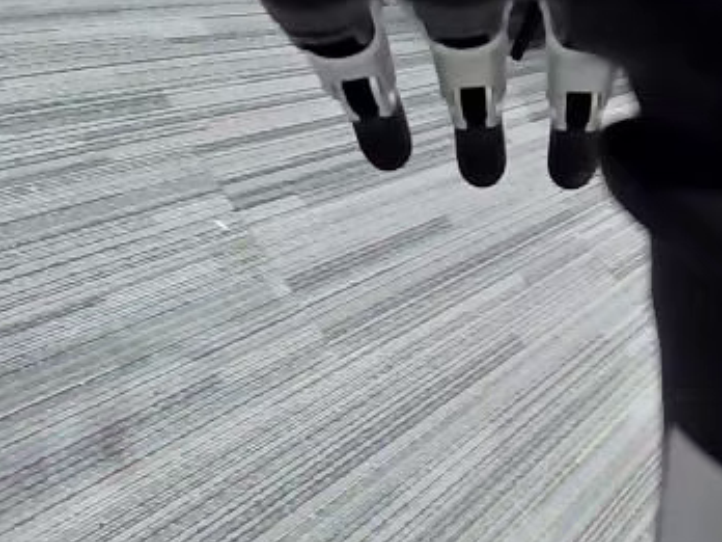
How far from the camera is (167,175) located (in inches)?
26.70

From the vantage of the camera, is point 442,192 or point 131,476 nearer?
point 131,476

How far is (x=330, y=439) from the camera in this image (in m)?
0.588

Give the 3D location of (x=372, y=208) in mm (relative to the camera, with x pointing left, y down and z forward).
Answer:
(-15, -71, 734)

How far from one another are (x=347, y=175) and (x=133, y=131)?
21.5 centimetres

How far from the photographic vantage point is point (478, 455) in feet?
2.020

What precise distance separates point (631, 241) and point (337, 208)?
42.6 cm

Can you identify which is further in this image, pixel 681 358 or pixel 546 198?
pixel 546 198

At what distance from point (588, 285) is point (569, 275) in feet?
0.098

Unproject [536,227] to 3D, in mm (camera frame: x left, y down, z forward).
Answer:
(-230, -58, 800)

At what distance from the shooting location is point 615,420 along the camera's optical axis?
0.683 metres

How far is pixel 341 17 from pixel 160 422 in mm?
510

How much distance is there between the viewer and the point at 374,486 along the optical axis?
575 millimetres

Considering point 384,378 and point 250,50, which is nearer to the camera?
point 384,378

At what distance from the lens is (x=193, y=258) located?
2.101 ft

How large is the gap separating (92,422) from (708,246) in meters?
0.557

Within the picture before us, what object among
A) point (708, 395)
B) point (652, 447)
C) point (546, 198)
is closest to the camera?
point (708, 395)

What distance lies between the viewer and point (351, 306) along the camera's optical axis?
2.174 feet

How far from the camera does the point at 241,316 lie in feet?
2.048

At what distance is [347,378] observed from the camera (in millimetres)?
621

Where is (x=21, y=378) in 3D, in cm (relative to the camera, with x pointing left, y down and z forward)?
(25.3, 8.3, 55.0)

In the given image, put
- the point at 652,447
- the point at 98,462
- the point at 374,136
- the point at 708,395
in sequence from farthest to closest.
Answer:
1. the point at 652,447
2. the point at 98,462
3. the point at 374,136
4. the point at 708,395

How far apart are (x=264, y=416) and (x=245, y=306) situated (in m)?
0.108
